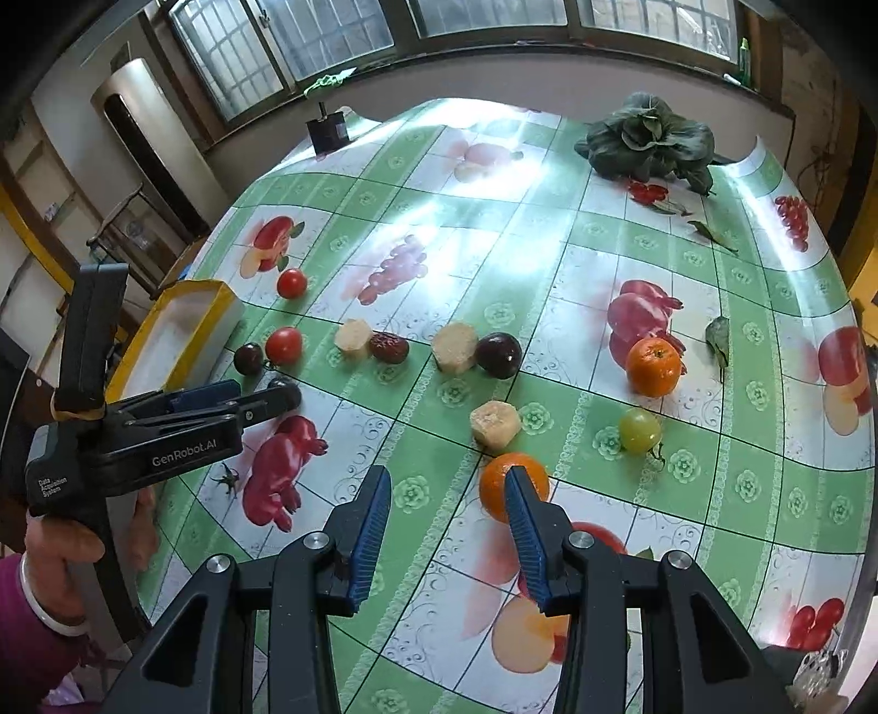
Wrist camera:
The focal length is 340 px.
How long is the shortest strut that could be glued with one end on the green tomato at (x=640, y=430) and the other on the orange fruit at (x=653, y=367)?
Roughly 1.4 cm.
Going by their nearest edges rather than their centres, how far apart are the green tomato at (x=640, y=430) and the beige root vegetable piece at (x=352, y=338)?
Roughly 17.5 cm.
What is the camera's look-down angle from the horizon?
Roughly 54 deg.
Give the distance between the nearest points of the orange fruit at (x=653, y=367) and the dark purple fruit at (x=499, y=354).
Roughly 6.6 cm.
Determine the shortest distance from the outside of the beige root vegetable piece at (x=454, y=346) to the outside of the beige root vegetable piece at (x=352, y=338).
Roughly 5.1 cm.
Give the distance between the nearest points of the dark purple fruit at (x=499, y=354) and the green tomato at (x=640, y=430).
Roughly 6.8 cm.
